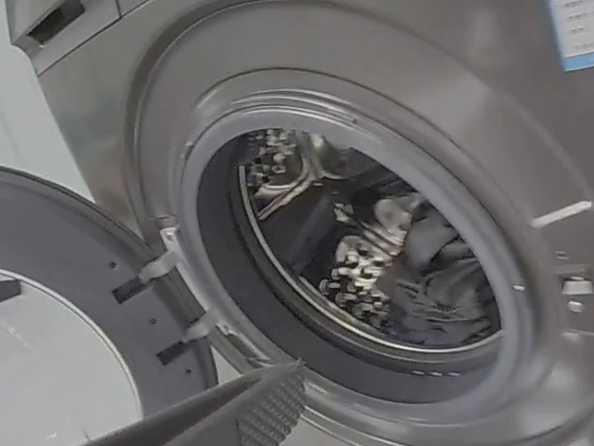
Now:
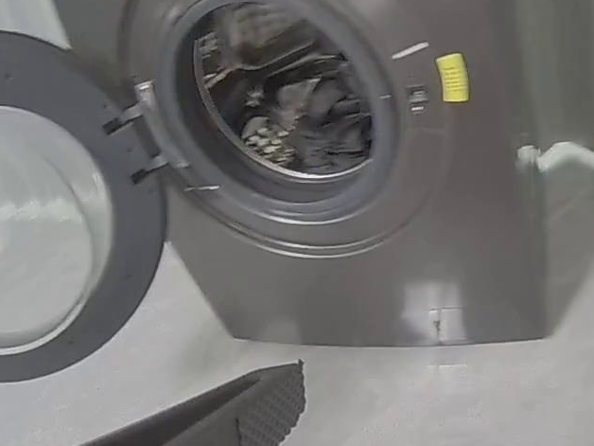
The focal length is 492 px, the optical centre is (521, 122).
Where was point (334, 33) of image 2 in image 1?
[422, 181]
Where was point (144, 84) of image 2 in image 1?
[169, 229]
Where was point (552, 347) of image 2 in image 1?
out of view
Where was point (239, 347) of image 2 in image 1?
out of view
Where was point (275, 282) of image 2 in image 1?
out of view
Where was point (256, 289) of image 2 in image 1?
out of view
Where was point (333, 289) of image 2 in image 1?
out of view
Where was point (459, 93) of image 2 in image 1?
out of view
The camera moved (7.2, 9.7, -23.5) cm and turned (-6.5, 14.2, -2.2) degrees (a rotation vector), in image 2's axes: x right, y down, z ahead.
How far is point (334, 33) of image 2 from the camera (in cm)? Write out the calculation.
Same point in image 1: (422, 181)
Lens distortion: too large to triangulate
Estimated depth ≈ 50.7 cm
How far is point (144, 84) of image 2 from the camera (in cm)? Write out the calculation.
Same point in image 1: (169, 229)
Lens distortion: too large to triangulate
Estimated depth ≈ 54.9 cm
